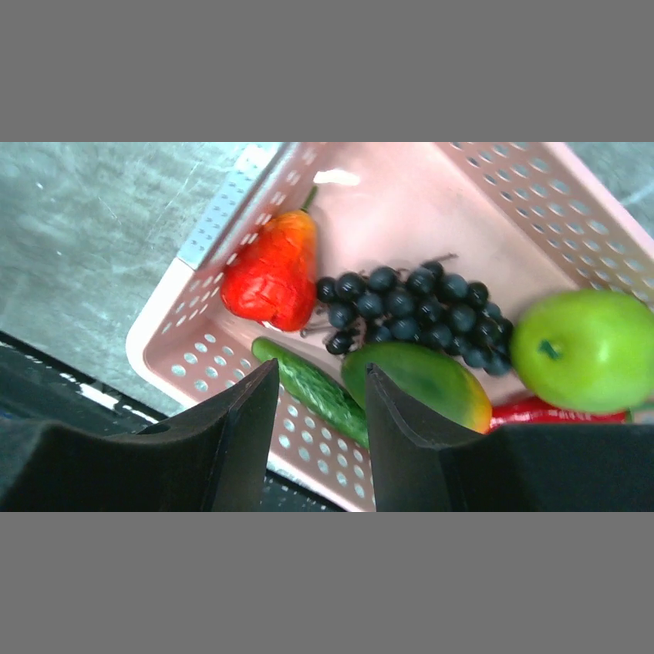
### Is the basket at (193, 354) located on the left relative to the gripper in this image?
Yes.

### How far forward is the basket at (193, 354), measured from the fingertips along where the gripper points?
3.6 centimeters.

